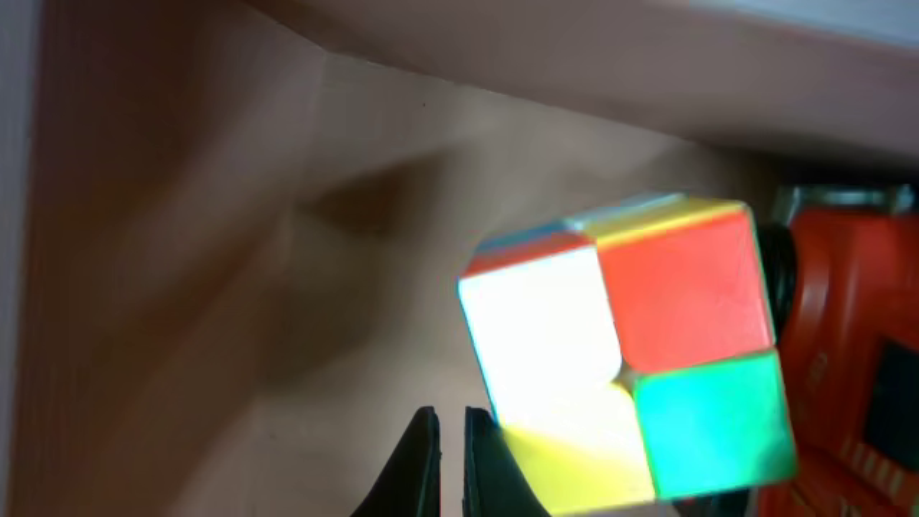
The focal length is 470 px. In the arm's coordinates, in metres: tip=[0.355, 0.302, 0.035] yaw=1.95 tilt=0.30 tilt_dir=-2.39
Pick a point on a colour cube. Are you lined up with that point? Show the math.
Colour cube: at (613, 296)
Where the gripper would land: (472, 350)
Gap right in the image ≈ 0.027 m
Gap up in the image ≈ 0.030 m
Image right, in the arm's axes = (cos(yaw), sin(yaw)) = (cos(1.95), sin(1.95)) = (-0.370, 0.929)
Image up, in the arm's axes = (-sin(yaw), cos(yaw)) = (-0.929, -0.370)
Move = gap right × image right + gap up × image up = 0.027 × (-0.370, 0.929) + 0.030 × (-0.929, -0.370) = (-0.038, 0.014) m
Target = tip + move = (0.355, 0.302) + (-0.038, 0.014) = (0.317, 0.316) m
Distance to move = √((-0.038)² + 0.014²) = 0.040 m
Lined up (within 0.02 m)? 0.040 ≥ 0.02, so no
